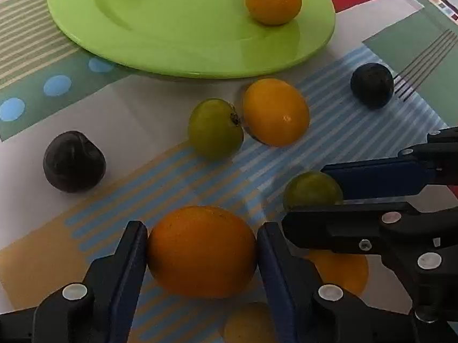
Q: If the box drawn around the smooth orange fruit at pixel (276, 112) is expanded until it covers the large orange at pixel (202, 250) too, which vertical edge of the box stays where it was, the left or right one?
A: right
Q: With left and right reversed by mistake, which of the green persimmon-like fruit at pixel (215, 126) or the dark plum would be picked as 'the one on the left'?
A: the green persimmon-like fruit
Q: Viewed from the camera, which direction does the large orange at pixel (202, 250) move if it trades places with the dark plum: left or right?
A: left
